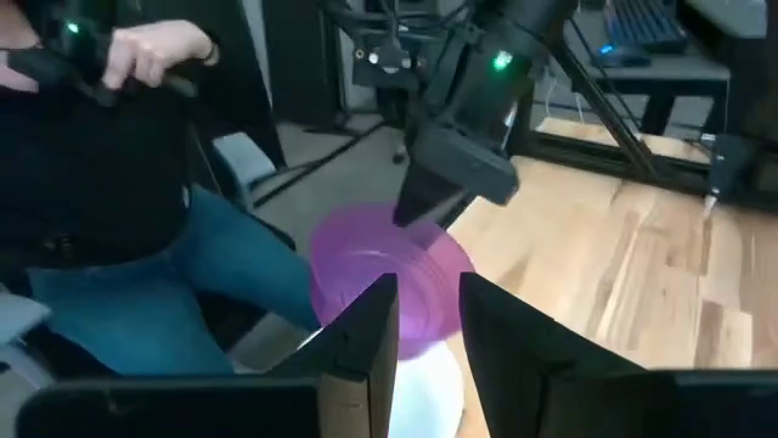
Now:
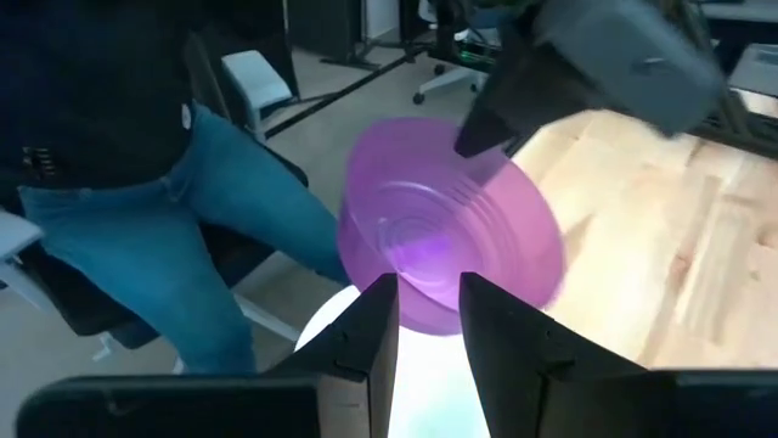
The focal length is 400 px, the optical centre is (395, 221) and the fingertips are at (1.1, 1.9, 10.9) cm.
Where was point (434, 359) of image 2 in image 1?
[403, 377]
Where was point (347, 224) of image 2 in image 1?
[316, 288]
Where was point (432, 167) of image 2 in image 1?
[382, 237]
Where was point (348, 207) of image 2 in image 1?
[315, 275]
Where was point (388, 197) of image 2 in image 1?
[349, 264]
